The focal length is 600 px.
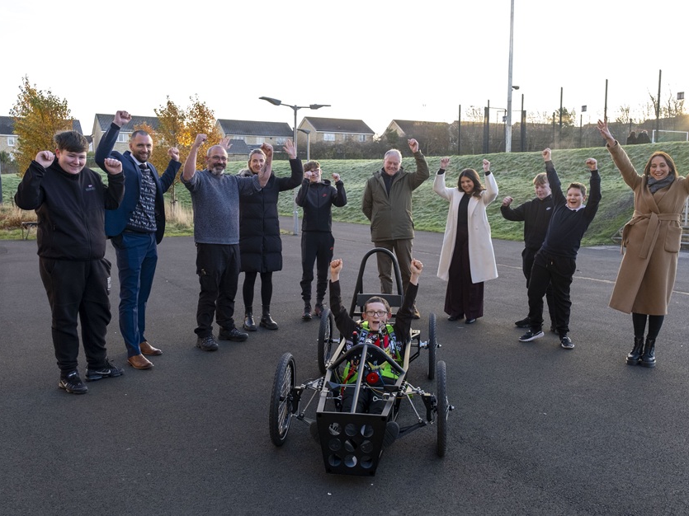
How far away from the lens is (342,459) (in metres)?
3.58

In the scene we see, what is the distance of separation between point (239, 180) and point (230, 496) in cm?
416

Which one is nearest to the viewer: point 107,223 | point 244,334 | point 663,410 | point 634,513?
point 634,513

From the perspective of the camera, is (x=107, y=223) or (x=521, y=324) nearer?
(x=107, y=223)

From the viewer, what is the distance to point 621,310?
5889mm

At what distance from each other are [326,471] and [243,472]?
1.68 ft

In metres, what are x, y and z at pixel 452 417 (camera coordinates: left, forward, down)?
(-0.83, 4.60, 1.22)

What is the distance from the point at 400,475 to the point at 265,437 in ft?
3.54

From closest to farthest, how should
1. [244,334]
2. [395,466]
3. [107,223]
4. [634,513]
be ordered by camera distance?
[634,513], [395,466], [107,223], [244,334]

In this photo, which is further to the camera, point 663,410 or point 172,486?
point 663,410

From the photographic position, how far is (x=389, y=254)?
602cm

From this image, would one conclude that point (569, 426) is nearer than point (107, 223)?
Yes

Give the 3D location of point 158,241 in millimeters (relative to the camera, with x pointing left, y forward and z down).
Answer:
(1939, 6358, -168)

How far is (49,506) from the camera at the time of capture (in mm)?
3352

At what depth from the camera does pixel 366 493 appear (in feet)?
11.5

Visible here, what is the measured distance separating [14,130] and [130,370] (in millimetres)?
26516

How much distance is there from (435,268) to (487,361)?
272 inches

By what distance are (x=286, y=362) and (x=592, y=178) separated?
403 centimetres

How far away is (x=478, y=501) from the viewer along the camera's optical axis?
3.36m

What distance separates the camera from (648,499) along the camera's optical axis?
3.36m

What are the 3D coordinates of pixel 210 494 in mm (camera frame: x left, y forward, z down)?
(768, 3469, 1355)

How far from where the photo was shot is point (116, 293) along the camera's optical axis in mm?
9765

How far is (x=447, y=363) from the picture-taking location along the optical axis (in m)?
6.00
